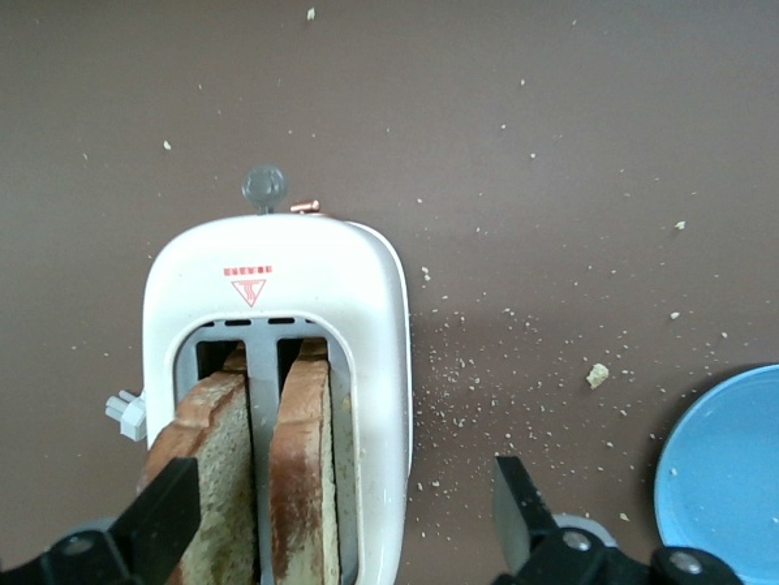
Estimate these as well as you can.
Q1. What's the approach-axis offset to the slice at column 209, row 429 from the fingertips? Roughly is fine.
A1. 5 cm

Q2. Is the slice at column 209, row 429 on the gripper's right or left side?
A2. Left

